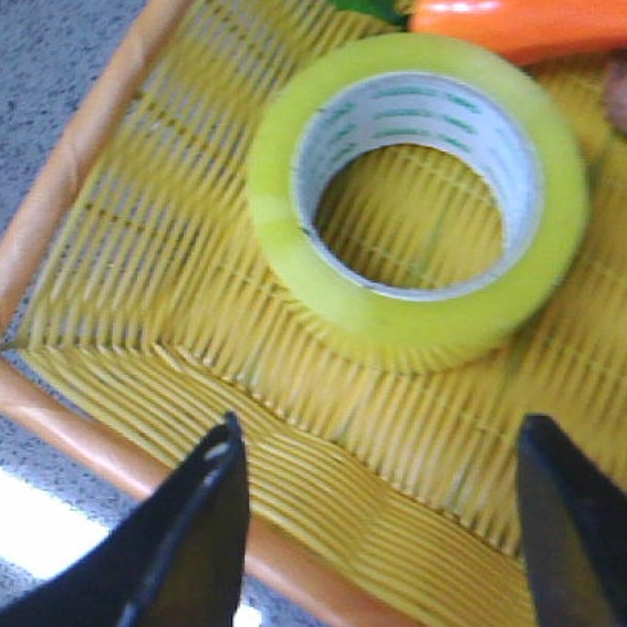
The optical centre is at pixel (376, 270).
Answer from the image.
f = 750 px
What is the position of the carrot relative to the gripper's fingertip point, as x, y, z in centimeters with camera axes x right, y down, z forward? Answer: (5.7, -12.7, 16.2)
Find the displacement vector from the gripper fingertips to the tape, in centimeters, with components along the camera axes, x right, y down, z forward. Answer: (2.3, -9.4, 14.8)
